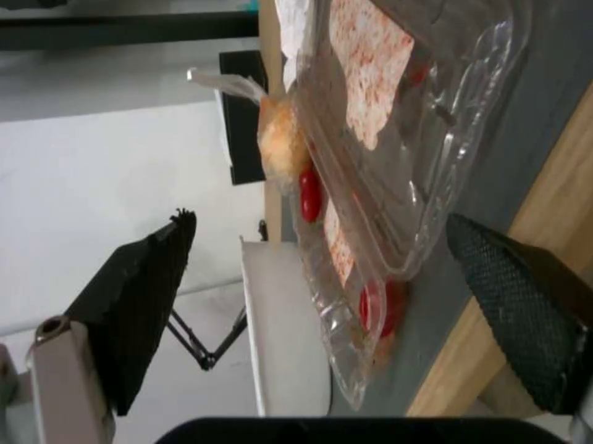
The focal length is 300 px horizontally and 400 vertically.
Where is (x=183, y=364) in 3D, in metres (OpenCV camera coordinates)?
(-0.446, 0.419, 1.177)

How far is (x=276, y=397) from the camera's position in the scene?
0.34 meters

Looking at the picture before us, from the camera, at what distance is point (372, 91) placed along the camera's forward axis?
17.6 centimetres

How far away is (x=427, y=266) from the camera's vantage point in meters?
0.17

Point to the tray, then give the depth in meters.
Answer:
[383, 153], 0.184 meters

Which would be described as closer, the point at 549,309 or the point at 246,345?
the point at 549,309

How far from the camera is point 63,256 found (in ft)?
3.04

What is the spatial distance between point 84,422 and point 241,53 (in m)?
0.72

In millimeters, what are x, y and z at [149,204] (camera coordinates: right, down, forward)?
(-451, -39, 918)

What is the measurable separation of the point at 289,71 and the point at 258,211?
0.72 meters

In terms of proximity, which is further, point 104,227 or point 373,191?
point 104,227

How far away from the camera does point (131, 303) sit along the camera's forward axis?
8.5 cm

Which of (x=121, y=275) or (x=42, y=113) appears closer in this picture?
(x=121, y=275)

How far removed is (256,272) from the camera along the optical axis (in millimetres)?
373

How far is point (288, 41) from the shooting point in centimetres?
30.8

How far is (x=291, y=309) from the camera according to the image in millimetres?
360

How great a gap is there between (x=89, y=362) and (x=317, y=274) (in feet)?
0.71

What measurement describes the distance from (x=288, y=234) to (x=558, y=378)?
0.51 meters
